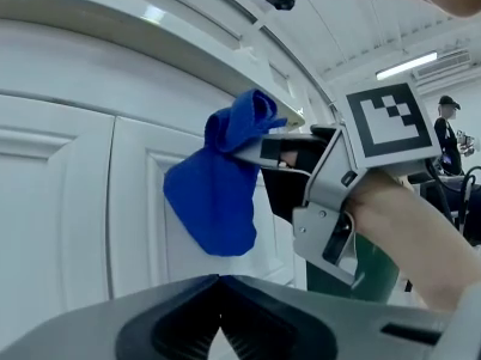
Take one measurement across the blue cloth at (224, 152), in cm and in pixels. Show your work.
Actual size ≈ 15.4 cm
Opposite edges: (200, 245), (240, 96)
Size in pixels = √((240 - 200)² + (245 - 96)²) = 154 px
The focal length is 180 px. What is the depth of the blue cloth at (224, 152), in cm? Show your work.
Distance = focal length · actual size / size in pixels = 180 · 15.4 / 154 = 18.0 cm
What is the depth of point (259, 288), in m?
0.085
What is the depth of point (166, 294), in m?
0.080
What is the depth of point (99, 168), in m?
0.135
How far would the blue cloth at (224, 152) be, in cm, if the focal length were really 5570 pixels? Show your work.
Distance = focal length · actual size / size in pixels = 5570 · 15.4 / 154 = 557.0 cm
